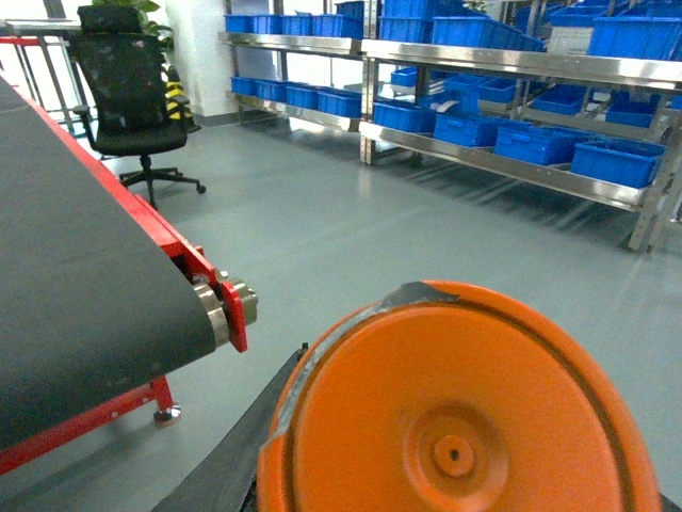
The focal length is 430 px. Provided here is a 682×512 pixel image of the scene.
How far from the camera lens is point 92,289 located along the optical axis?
1.667ft

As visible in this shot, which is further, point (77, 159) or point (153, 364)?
point (77, 159)

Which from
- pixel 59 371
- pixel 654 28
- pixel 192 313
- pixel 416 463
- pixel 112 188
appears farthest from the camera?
pixel 654 28

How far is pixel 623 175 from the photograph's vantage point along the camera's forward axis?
213.0cm

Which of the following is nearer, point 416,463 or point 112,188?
point 416,463

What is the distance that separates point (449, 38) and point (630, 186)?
1.296 metres

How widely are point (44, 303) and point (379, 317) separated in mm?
534

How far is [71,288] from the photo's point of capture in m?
0.509

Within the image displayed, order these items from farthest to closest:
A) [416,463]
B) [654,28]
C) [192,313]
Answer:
[654,28] → [192,313] → [416,463]

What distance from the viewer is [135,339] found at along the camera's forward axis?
0.462 meters

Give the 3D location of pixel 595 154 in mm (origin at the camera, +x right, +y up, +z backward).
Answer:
(1272, 575, -2195)

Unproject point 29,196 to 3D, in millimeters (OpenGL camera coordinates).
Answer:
(-567, 123, -761)

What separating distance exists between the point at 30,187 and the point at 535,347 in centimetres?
97.0

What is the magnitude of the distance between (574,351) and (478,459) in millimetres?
24

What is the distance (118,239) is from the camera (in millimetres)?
620

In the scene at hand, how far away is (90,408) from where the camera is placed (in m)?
0.445

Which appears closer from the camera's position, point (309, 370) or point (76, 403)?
point (309, 370)

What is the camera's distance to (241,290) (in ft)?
1.767

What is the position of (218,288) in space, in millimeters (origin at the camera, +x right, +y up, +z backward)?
(-166, -30, -553)

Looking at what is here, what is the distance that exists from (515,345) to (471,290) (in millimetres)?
12

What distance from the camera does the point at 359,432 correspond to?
75 mm

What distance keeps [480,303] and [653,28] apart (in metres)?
2.417

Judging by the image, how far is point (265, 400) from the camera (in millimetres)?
80
